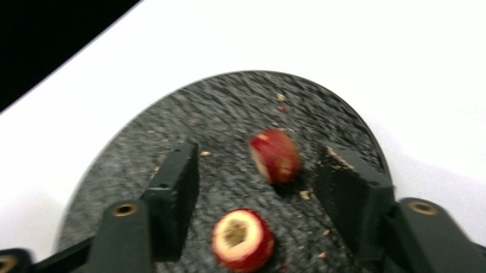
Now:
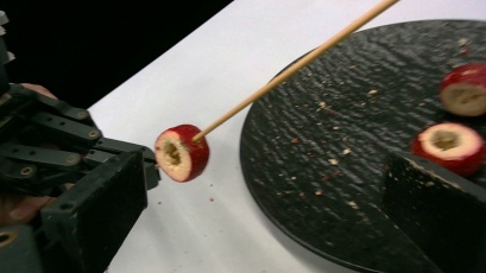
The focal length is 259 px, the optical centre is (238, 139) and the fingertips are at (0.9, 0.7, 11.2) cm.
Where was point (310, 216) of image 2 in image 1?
out of view
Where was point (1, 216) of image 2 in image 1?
out of view
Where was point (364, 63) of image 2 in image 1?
[203, 113]
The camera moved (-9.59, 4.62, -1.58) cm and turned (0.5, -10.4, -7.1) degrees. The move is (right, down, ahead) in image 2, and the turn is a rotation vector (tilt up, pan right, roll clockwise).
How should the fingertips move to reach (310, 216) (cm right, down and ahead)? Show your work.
In image 1: out of view, so can't triangulate
Depth by eye ~ 15.3 cm
Right of the camera = (x - centre x) * depth / focal length = (310 - 238) * 15.3 / 259 = 4.3 cm
Down from the camera = (y - centre y) * depth / focal length = (216 - 139) * 15.3 / 259 = 4.5 cm
Offset = (right, down, depth) - fingertips = (4.3, 4.5, 15.3) - (0.9, 0.7, 11.2) = (3.4, 3.8, 4.1) cm
Between the fingers? no
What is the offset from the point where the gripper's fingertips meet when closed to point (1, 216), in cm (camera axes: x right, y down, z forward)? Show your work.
In image 1: out of view, so can't triangulate
Depth by eye ~ 16.6 cm
Right of the camera = (x - centre x) * depth / focal length = (1 - 238) * 16.6 / 259 = -15.2 cm
Down from the camera = (y - centre y) * depth / focal length = (216 - 139) * 16.6 / 259 = 4.9 cm
Offset = (right, down, depth) - fingertips = (-15.2, 4.9, 16.6) - (0.9, 0.7, 11.2) = (-16.1, 4.2, 5.4) cm
Between the fingers? no
